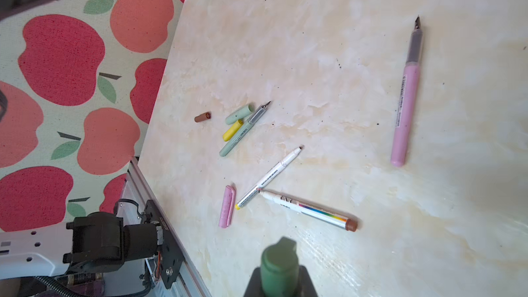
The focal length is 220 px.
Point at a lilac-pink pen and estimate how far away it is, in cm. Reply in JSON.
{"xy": [412, 66], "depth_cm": 18.7}
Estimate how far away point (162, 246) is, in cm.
43.8
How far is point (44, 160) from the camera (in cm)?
54.0
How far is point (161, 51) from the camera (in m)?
0.625
